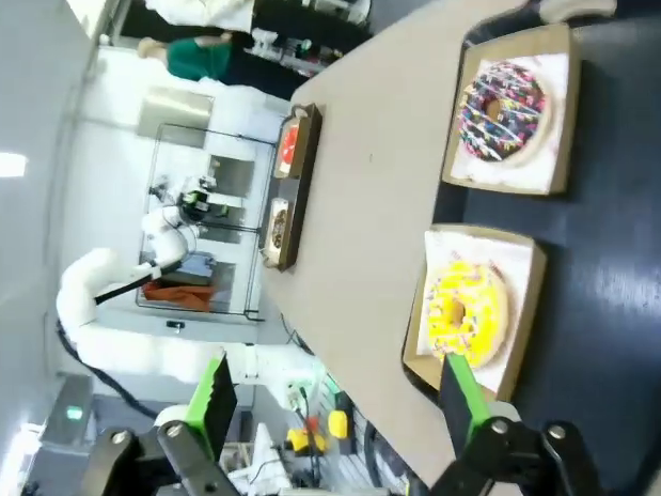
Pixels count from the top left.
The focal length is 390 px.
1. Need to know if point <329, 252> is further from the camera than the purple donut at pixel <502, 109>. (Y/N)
Y
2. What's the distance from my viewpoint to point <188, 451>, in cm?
About 8.5 cm from the camera.
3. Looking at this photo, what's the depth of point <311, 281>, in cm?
Approximately 75.5 cm.
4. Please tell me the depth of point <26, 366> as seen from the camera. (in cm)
About 289.0 cm from the camera.
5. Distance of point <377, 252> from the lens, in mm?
Close to 535 mm.
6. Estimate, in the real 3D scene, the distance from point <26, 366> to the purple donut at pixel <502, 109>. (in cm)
Roughly 431.5 cm.
